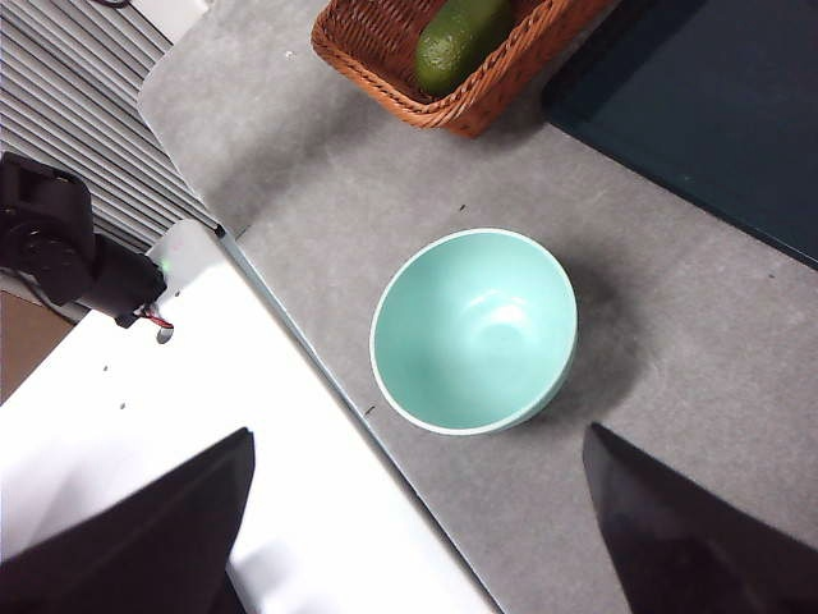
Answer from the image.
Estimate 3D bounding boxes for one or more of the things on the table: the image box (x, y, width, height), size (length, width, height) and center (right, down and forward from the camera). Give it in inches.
mint green bowl: [371, 229, 207, 206], [4.5, 4.5, 2.0], [1.7, 0.8, 13.4] in

